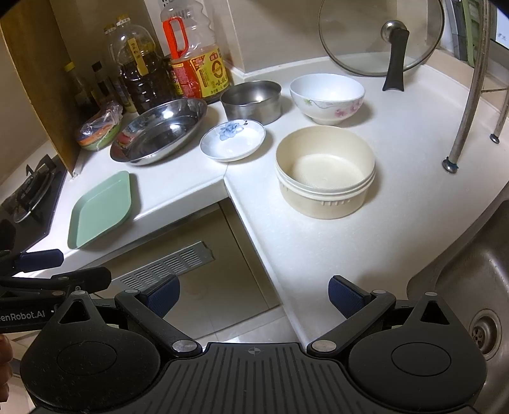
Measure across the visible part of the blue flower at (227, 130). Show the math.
Real span ≈ 4.1 cm
Opposite edges: (219, 137), (239, 123)
Span in the image = √((239 - 219)² + (137 - 123)²) = 24 px
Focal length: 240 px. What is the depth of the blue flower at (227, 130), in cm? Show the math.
Distance = focal length · real span / span in the image = 240 · 4.1 / 24 = 41.0 cm
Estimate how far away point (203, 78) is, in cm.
44.0
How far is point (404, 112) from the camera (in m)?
0.37
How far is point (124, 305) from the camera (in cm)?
7.3
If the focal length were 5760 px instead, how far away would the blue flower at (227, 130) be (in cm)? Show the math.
Distance = focal length · real span / span in the image = 5760 · 4.1 / 24 = 984.0 cm
